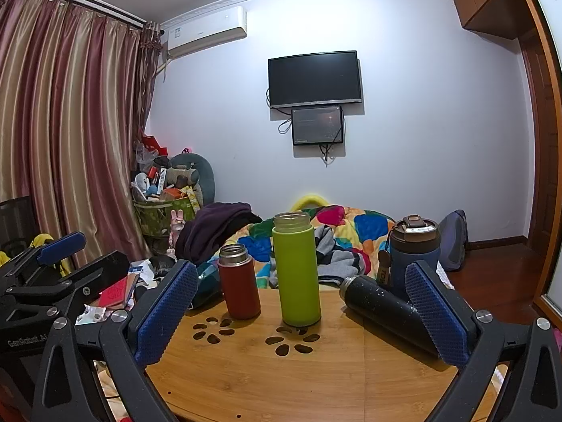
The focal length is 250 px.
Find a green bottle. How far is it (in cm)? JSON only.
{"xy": [295, 247], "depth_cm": 34.0}
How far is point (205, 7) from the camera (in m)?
1.870
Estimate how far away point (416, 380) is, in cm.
20.8
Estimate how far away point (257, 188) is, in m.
2.120
